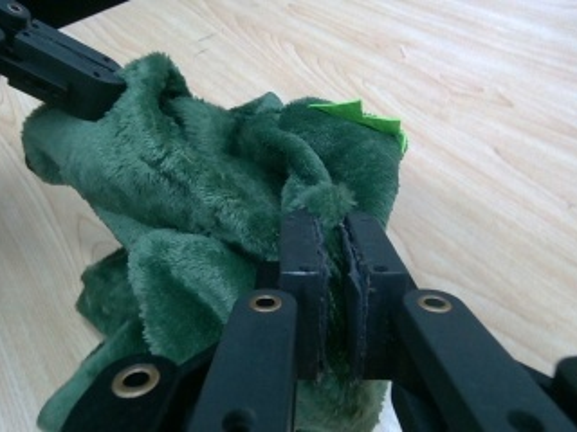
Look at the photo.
> Under 6 cm from the camera, the point at x=287, y=290?
No.
> I'm checking: the point at x=348, y=40 further than 20 cm from the camera?
Yes.
> Depth reading at the point at x=170, y=89? Tell me briefly.
Measured from the camera, the point at x=170, y=89 is 16.5 cm away.
> Is the separation between the point at x=291, y=218 and the camera under 4.1 cm?
No.
